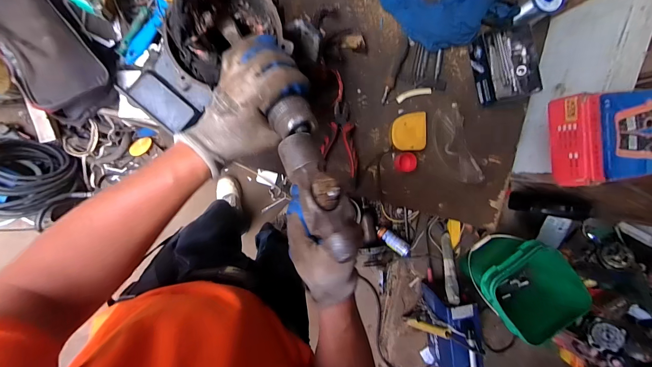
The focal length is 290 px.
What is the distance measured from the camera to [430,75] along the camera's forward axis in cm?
56.1

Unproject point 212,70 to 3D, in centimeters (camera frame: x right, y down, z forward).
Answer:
(-13.1, -13.0, 33.6)

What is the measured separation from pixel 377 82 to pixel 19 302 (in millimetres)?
543

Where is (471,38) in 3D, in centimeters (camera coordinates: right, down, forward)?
(27.1, -27.1, 54.6)

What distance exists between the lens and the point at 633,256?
2.949 ft

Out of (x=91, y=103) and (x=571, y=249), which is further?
(x=571, y=249)

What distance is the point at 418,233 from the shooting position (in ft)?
4.060

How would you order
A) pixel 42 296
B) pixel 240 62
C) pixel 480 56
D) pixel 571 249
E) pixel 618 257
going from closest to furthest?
pixel 42 296 < pixel 240 62 < pixel 480 56 < pixel 618 257 < pixel 571 249

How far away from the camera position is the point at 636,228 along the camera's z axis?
0.870 metres

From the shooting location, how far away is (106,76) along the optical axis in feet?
1.535

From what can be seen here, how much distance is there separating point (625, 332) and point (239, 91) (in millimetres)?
1262

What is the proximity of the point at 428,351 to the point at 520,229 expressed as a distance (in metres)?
0.591

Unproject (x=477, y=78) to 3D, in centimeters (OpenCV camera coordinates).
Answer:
(29.0, -20.1, 55.8)

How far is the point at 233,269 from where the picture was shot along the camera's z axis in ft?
1.663

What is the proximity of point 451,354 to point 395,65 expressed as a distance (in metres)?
0.945

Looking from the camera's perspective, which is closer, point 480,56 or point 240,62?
point 240,62

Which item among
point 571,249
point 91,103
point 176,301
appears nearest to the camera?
point 176,301

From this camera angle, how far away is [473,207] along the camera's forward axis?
571mm

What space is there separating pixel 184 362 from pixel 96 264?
0.115 metres

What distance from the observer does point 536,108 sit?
59.1cm

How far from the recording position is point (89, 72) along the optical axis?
460 mm

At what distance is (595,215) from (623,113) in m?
0.746
